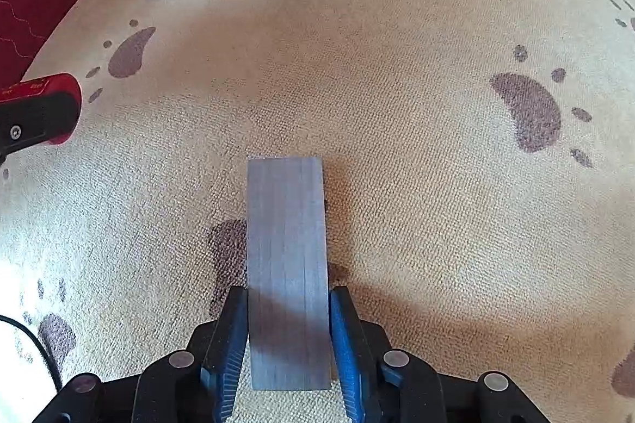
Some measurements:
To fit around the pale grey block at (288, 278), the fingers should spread 2.9 centimetres.
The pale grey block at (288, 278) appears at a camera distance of 12.0 centimetres.
